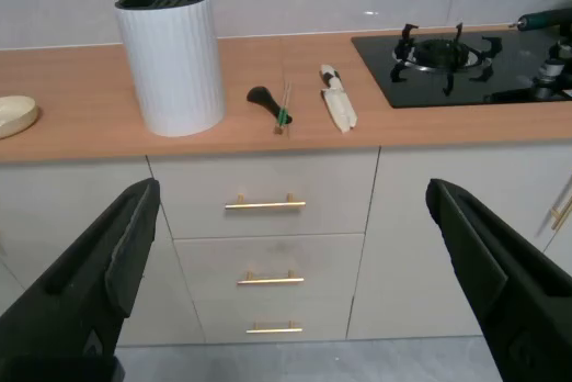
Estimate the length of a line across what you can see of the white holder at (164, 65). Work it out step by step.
Physical size: about 12.8 cm
Endpoints: (131, 71), (218, 57)
Size in the image = sqrt((218 - 131)^2 + (71 - 57)^2) = 88 px
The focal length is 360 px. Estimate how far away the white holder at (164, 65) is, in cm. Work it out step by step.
Distance from the camera = focal length * physical size / size in the image = 360 * 12.8 / 88 = 52.4 cm
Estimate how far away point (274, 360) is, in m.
1.020
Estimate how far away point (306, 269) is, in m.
0.768
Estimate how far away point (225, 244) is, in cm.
71.4
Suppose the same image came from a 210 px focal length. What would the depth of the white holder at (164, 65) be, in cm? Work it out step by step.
Distance from the camera = focal length * physical size / size in the image = 210 * 12.8 / 88 = 30.5 cm
